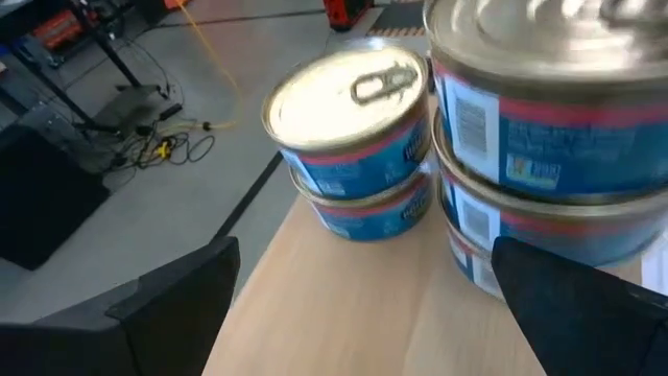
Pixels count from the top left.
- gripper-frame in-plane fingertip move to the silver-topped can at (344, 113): 7 mm to the left, then 36 mm up
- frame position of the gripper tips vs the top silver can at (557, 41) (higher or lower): lower
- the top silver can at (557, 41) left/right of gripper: right
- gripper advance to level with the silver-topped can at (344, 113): 63 mm
